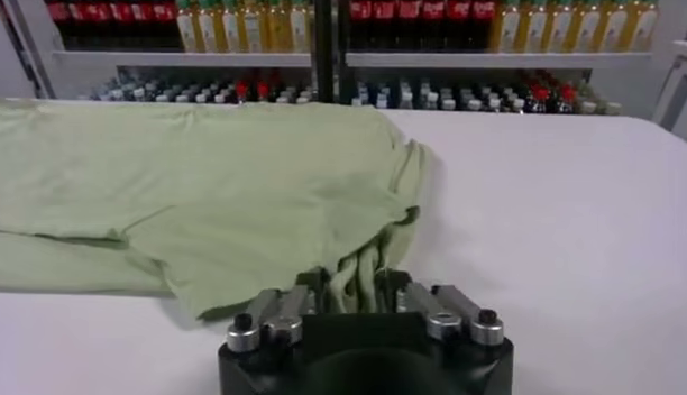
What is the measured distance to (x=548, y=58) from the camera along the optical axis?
1.086 meters

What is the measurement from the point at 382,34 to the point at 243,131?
0.860 m

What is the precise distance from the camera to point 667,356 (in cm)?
19.1

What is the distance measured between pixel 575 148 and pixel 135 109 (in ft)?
1.807

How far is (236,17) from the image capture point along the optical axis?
116.1 centimetres

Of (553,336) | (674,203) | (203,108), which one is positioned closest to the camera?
(553,336)

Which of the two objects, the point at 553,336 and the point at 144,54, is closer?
the point at 553,336

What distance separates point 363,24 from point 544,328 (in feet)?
3.632

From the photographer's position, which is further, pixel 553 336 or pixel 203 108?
pixel 203 108

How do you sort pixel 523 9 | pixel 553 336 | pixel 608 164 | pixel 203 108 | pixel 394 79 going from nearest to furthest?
pixel 553 336
pixel 608 164
pixel 203 108
pixel 523 9
pixel 394 79

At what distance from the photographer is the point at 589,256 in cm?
25.6

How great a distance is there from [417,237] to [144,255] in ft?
0.637

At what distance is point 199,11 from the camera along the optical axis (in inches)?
46.18

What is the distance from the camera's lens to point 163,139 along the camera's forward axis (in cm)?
43.1

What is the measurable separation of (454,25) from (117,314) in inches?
46.01

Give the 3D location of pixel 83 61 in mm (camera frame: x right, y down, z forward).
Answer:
(-877, -460, 1251)

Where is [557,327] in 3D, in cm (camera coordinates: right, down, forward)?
(12.0, 7.3, 20.6)

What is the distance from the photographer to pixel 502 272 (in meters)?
0.244

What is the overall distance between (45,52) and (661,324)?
169.7 centimetres

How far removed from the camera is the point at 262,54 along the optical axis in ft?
3.842

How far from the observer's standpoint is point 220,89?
1399 mm

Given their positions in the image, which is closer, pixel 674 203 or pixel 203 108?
pixel 674 203

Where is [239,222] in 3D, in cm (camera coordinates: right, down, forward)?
(-8.2, 2.0, 29.3)
